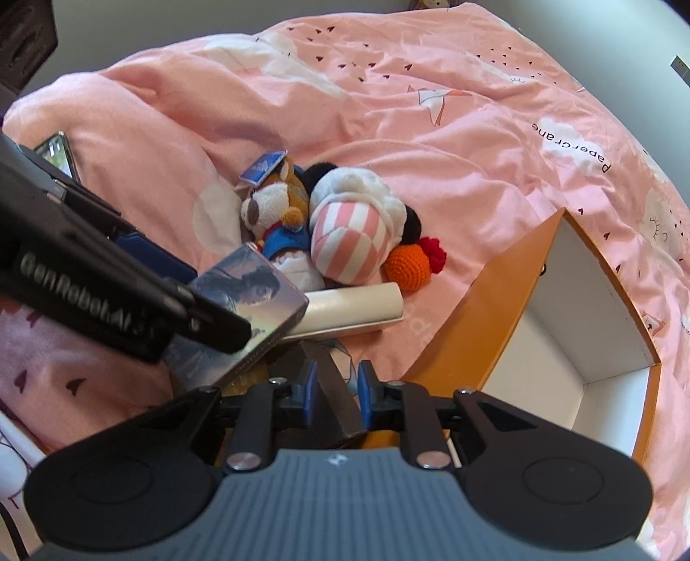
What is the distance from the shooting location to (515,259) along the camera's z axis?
9.52 inches

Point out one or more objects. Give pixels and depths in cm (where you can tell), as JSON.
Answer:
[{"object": "pink cloth bed cover", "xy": [453, 129], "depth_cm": 37.3}, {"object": "orange cardboard box", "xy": [474, 332]}, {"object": "small orange ball", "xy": [408, 268], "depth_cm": 27.3}]

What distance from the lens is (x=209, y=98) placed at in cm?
25.0

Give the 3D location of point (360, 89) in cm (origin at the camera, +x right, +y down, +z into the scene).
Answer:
(3.3, -29.7, 41.0)

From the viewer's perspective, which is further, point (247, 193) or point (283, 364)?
point (247, 193)

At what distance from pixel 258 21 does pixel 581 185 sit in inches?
52.14

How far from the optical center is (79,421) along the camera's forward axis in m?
0.129

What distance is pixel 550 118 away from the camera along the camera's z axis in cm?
46.2

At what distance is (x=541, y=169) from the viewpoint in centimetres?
41.4

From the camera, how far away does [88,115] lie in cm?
17.2

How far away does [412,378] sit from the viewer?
23.2 centimetres

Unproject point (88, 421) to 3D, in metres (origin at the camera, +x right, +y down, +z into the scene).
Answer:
(-0.144, 0.074, 0.134)

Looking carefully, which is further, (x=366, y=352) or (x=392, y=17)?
(x=392, y=17)

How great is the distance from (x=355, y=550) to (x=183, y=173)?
10.43 inches

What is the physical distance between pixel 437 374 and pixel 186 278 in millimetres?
165

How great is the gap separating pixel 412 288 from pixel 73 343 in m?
0.263

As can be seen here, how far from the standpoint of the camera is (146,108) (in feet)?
0.694

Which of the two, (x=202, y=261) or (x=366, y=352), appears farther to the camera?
(x=366, y=352)
